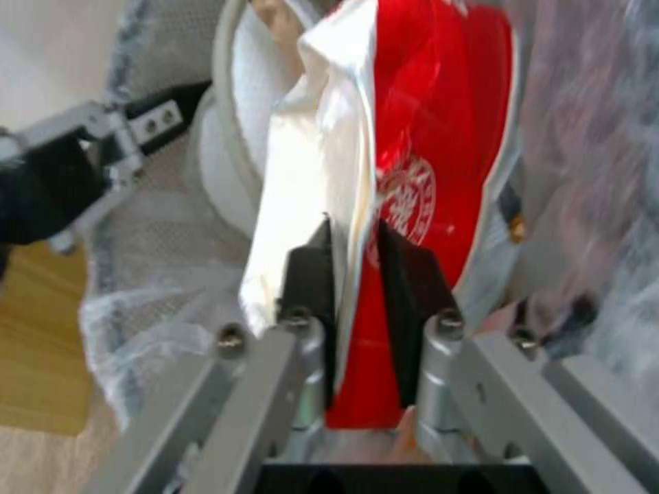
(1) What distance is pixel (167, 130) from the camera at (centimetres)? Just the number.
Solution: 19.0
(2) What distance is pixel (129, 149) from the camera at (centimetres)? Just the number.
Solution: 17.2
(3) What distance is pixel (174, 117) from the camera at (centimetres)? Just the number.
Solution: 19.2
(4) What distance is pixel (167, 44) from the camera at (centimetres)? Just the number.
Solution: 18.6
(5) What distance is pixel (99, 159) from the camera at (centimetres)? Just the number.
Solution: 16.7
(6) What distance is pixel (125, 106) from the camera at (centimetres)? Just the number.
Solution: 17.5
